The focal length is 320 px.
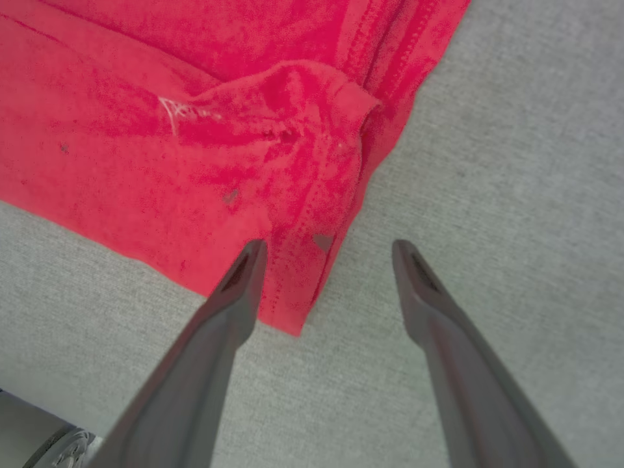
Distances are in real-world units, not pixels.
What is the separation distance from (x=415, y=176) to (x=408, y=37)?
5.2 centimetres

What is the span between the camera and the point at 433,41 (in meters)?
0.115

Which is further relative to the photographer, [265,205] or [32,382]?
[32,382]

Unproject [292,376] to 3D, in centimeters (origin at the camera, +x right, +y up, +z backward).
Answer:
(-1.0, -6.8, -15.3)

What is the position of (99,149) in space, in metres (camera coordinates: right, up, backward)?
(-0.088, 0.035, -0.132)

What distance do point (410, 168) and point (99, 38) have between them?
13.1 centimetres

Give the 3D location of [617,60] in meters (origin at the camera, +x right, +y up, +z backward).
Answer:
(0.121, 0.069, -0.114)

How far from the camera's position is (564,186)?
0.405 ft

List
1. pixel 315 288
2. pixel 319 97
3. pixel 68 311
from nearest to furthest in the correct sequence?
pixel 319 97 → pixel 315 288 → pixel 68 311

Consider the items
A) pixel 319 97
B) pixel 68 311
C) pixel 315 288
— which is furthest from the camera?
pixel 68 311

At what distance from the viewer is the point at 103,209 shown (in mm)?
139

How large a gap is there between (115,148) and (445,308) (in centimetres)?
13.6

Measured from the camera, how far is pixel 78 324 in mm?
161

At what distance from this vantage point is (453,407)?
63 millimetres

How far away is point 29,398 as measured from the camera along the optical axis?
0.623ft

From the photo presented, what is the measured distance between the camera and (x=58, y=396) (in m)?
0.184

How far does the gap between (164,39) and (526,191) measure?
15.6 centimetres

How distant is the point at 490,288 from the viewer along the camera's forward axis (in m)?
0.134

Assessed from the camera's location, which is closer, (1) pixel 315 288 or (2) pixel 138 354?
(1) pixel 315 288

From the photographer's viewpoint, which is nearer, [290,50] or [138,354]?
[290,50]

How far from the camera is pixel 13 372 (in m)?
0.183

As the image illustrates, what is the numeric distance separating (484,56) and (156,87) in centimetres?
12.6

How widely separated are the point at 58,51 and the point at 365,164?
5.16 inches
